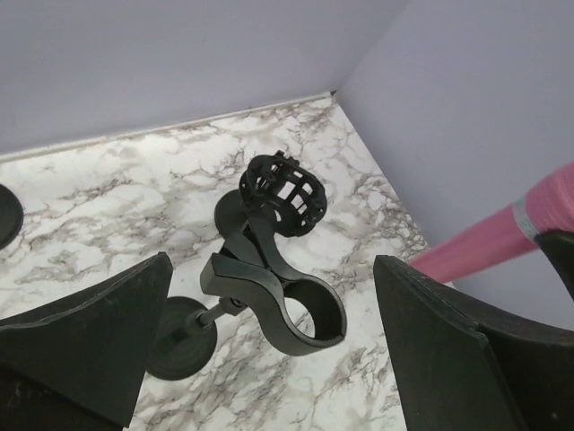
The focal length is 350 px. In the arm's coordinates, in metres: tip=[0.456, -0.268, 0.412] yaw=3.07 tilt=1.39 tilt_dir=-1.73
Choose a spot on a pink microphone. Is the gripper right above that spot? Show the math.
Pink microphone: at (505, 235)
Spot straight below the gripper: (147, 362)
Offset right in the image ≈ 0.163 m
Offset up in the image ≈ 0.046 m
Image right, in the arm's axes = (cos(yaw), sin(yaw)) = (cos(3.07), sin(3.07)) = (-0.997, 0.072)
Image up, in the arm's axes = (-sin(yaw), cos(yaw)) = (-0.072, -0.997)
Move = offset right × image right + offset up × image up = 0.163 × (-0.997, 0.072) + 0.046 × (-0.072, -0.997) = (-0.166, -0.034) m
Goal = tip + move = (0.456, -0.268) + (-0.166, -0.034) = (0.290, -0.302) m
Distance to move = √((-0.166)² + (-0.034)²) = 0.169 m
Lined up (within 0.02 m)? 0.169 ≥ 0.02, so no
